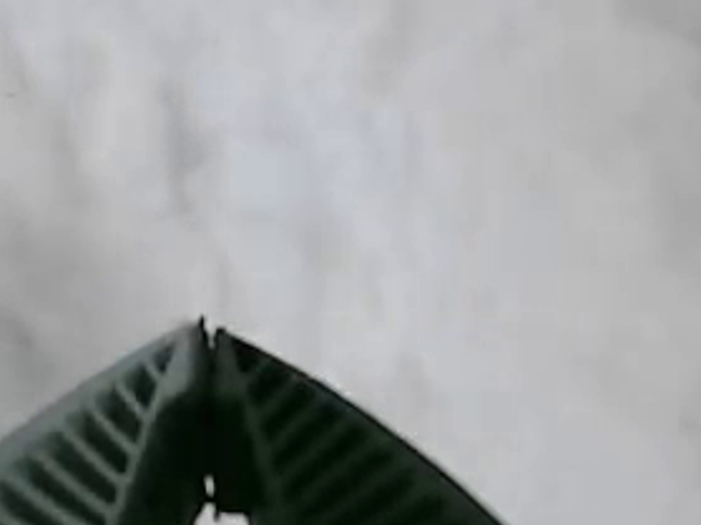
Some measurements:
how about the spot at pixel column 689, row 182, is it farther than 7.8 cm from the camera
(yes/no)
yes
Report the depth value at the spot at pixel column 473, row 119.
16.9 cm
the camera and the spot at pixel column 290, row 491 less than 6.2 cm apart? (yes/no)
no
